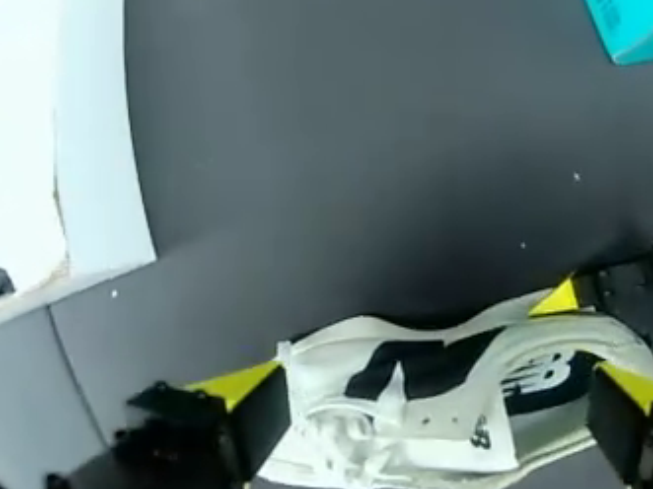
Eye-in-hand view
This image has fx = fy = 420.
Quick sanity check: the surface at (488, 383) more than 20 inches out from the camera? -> nope
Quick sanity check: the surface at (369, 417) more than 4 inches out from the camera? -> yep
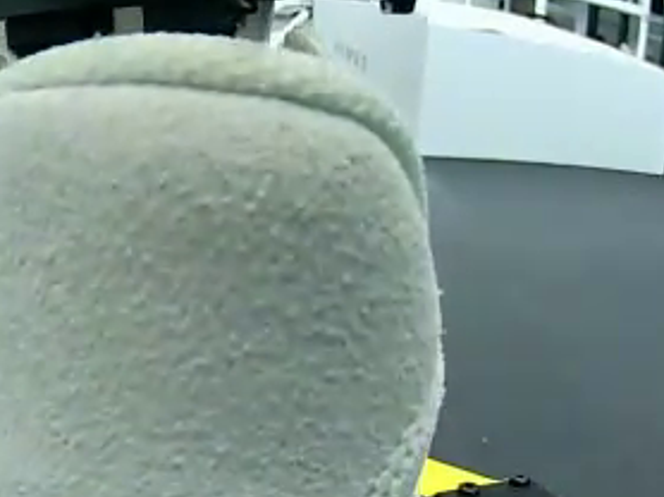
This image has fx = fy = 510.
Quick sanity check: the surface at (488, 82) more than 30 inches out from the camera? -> nope
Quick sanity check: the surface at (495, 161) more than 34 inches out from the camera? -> nope
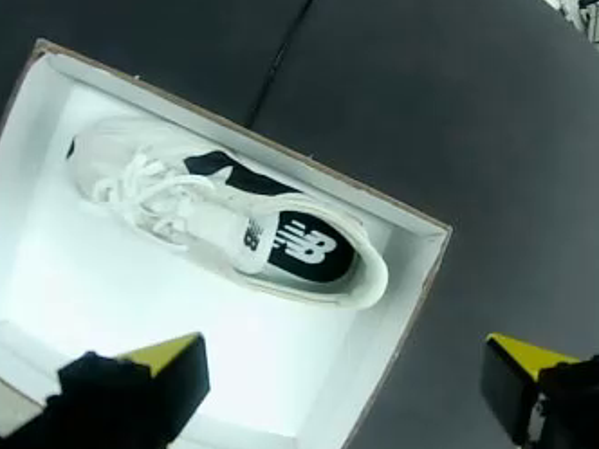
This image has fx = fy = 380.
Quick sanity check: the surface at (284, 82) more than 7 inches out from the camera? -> yep
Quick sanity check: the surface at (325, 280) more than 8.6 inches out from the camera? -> yep
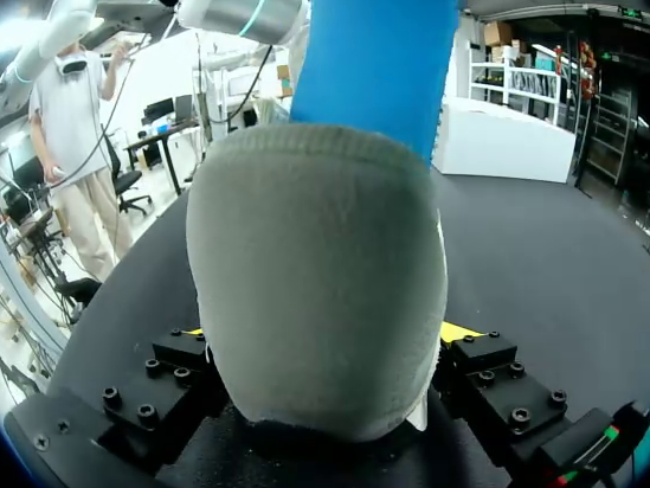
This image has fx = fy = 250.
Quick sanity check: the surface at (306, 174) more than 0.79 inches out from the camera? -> yep
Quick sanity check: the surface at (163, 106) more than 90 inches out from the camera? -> yep
